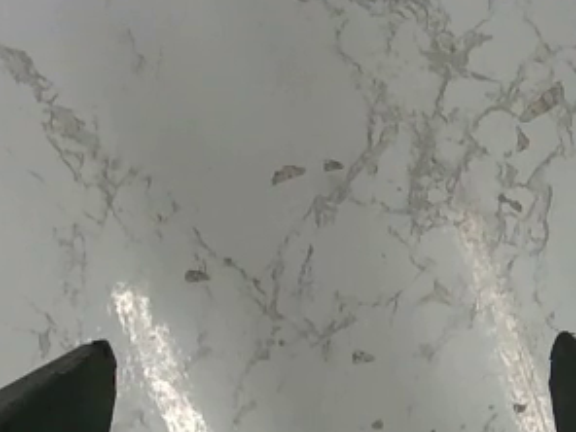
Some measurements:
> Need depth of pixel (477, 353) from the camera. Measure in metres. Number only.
0.358
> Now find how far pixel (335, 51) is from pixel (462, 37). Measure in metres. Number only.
0.060
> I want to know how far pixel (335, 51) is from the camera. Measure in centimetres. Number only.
35.1
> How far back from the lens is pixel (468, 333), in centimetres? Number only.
35.8
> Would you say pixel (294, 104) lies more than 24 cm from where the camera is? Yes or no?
yes
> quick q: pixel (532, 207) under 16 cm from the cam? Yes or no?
no
